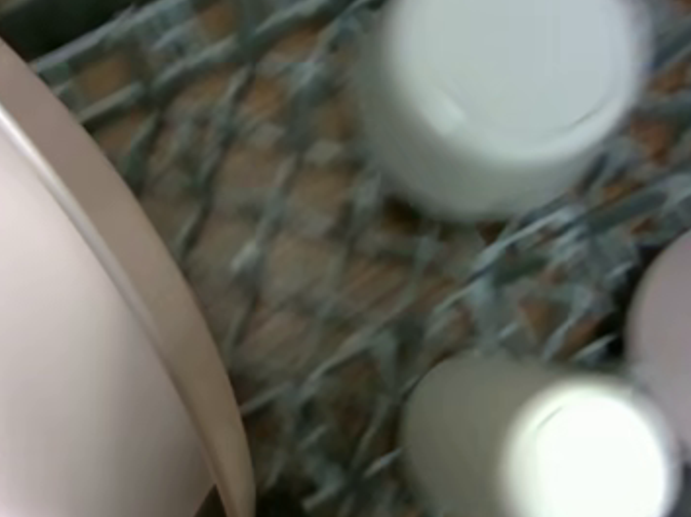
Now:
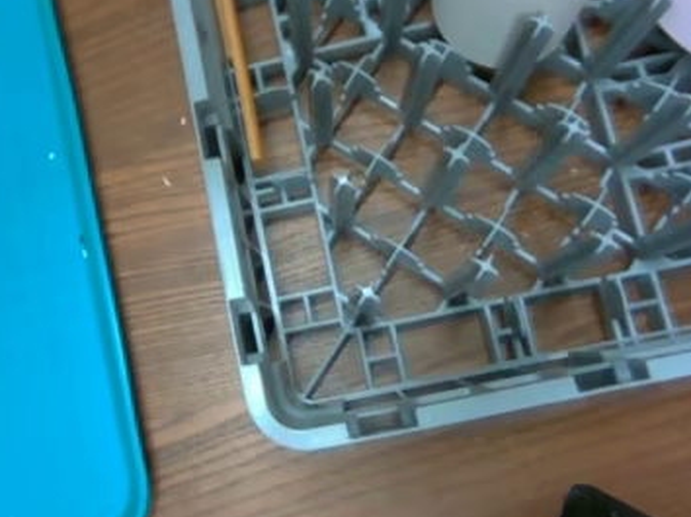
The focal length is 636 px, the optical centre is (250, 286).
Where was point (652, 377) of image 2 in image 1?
out of view
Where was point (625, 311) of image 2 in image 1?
out of view
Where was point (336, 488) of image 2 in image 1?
out of view
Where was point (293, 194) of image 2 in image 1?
out of view
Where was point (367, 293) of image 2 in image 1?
out of view
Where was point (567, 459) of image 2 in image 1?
out of view
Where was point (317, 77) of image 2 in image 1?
out of view
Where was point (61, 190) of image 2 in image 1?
out of view
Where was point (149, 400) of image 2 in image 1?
out of view
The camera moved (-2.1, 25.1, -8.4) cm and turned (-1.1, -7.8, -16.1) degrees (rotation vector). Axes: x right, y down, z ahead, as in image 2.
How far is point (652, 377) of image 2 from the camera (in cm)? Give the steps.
Match in image 1: out of view, so can't triangulate
Estimated depth ≈ 25.1 cm
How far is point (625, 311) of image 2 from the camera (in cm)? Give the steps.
Match in image 1: out of view, so can't triangulate
Estimated depth ≈ 33.2 cm
